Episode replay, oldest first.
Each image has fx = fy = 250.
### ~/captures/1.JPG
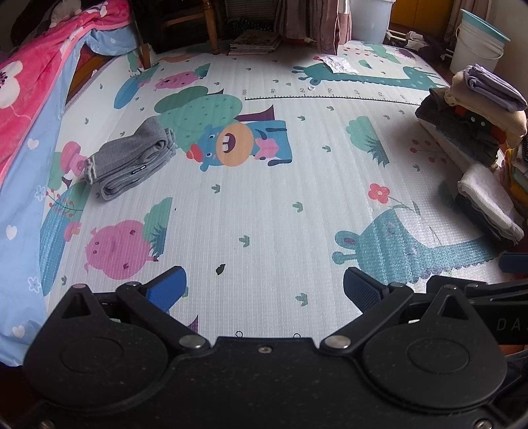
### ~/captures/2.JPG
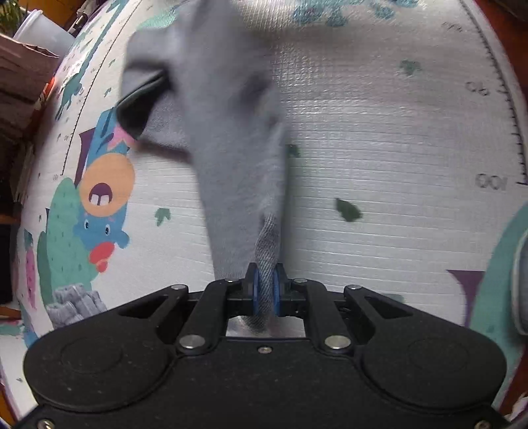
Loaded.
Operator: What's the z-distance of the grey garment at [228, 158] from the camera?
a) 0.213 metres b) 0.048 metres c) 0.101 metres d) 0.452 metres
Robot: a
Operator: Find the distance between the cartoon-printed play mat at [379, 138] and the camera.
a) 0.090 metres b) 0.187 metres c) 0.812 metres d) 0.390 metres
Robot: b
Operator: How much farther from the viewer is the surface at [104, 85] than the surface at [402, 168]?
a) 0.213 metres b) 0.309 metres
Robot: a
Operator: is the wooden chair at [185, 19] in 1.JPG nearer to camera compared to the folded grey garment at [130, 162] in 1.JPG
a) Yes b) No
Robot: b
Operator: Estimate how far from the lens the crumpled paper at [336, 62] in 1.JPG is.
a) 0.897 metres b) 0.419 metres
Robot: a
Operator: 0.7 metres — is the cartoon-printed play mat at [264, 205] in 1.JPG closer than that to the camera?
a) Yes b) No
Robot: a
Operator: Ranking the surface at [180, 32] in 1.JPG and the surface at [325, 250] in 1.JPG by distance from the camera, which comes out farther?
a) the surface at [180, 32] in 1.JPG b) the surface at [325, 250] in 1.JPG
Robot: a
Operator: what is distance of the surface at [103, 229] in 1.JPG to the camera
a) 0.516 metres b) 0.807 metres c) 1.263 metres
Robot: a
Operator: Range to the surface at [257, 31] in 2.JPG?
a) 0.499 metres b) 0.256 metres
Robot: b
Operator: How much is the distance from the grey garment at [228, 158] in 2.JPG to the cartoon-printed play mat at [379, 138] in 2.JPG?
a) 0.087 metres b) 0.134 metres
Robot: b
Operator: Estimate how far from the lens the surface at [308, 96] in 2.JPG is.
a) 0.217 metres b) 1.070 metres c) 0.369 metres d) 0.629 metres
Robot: a
